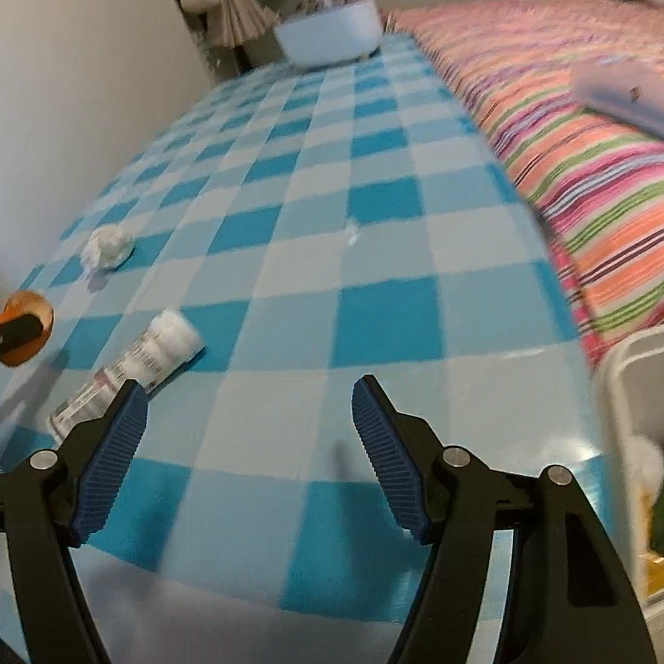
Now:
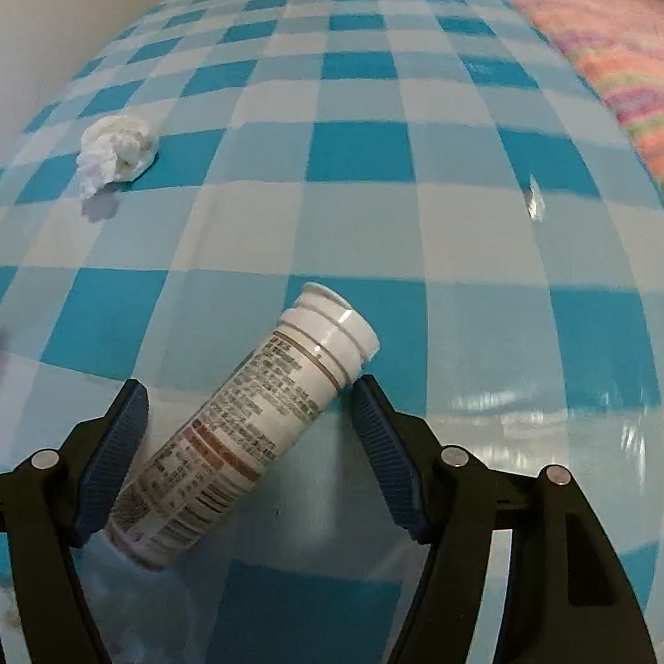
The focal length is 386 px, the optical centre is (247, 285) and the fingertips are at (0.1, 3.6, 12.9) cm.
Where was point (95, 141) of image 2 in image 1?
[89, 243]
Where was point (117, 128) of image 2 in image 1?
[103, 234]
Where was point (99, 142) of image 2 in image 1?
[91, 243]
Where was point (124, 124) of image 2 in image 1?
[108, 231]
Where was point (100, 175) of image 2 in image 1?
[91, 263]
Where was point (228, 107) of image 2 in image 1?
[181, 213]
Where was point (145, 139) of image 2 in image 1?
[121, 240]
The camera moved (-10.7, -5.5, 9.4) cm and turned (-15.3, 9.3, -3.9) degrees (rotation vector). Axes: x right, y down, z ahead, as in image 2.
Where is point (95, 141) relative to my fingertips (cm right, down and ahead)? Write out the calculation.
In image 1: (89, 243)
Lens distortion: large, but it mostly cancels out here
With the camera's turn undone = (89, 243) rotated by (15.3, -9.3, 3.9) degrees = (1, 108)
Shift in x = 1 − 95 = -94 px
Pixels from centre = 1 − 247 = -246 px
Depth = (focal length × move right − pixels from centre × move ahead) / shift = (386 × (-10.7) − (-246) × 9.4) / (-94) = (-4130.2 − (-2312.4)) / (-94) = -1817.8 / (-94) = 19.3 cm
Right of the camera ≈ -8.6 cm
Down from the camera ≈ -8.1 cm
From the fingertips = (right, down, depth) − fingertips = (-8.6, -8.1, 19.3) − (0.1, 3.6, 12.9) = (-8.7, -11.7, 6.4) cm
Between the fingers? no
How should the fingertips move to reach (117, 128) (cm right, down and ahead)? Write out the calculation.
In image 1: (103, 234)
Lens distortion: large, but it mostly cancels out here
With the camera's turn undone = (103, 234) rotated by (15.3, -9.3, 3.9) degrees = (18, 99)
Shift in x = 18 − 117 = -99 px
Pixels from centre = 18 − 247 = -229 px
Depth = (focal length × move right − pixels from centre × move ahead) / shift = (386 × (-10.7) − (-229) × 9.4) / (-99) = (-4130.2 − (-2152.6)) / (-99) = -1977.6 / (-99) = 20.0 cm
Right of the camera ≈ -7.5 cm
Down from the camera ≈ -9.0 cm
From the fingertips = (right, down, depth) − fingertips = (-7.5, -9.0, 20.0) − (0.1, 3.6, 12.9) = (-7.6, -12.6, 7.1) cm
Between the fingers? no
